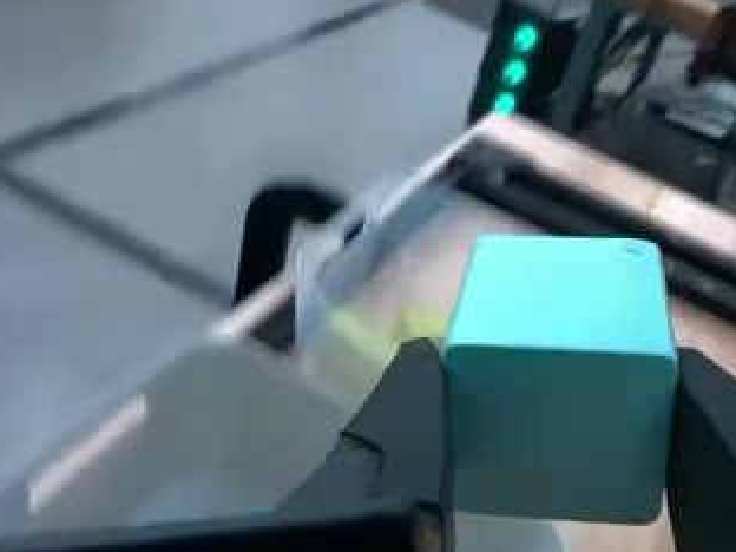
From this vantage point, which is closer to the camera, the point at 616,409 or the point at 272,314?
the point at 616,409

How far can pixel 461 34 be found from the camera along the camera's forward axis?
350.9 cm

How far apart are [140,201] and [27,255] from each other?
32.1cm

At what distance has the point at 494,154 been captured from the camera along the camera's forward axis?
698 millimetres

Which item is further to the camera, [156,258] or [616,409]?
[156,258]

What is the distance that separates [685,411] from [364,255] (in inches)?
17.48

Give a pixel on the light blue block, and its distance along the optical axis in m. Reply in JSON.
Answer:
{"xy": [560, 376], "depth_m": 0.093}

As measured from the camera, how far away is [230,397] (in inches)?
14.47

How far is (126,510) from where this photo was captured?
1.187ft

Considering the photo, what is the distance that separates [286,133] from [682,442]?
8.006ft

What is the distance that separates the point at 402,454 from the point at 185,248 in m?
1.908

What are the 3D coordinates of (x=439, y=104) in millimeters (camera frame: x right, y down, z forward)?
(275, -645, 2873)

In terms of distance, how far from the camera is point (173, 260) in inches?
74.61

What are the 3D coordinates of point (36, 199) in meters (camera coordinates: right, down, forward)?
(-0.771, -0.185, 1.995)

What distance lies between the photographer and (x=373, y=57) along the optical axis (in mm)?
3079

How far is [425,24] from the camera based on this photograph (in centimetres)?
349.1

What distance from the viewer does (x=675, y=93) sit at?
2657 millimetres

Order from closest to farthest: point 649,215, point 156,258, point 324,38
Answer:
point 649,215
point 156,258
point 324,38
